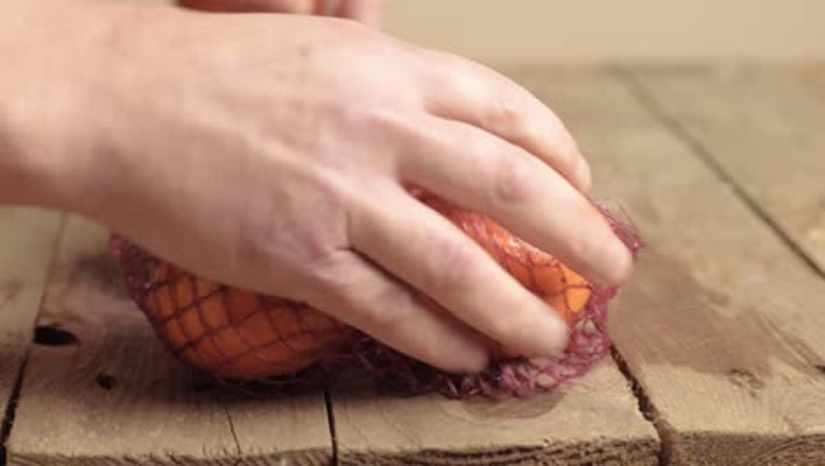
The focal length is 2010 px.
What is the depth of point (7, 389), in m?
0.651
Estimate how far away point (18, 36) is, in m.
0.611
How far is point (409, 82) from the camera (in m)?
0.619
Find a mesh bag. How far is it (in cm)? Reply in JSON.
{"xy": [339, 350], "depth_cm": 65.4}
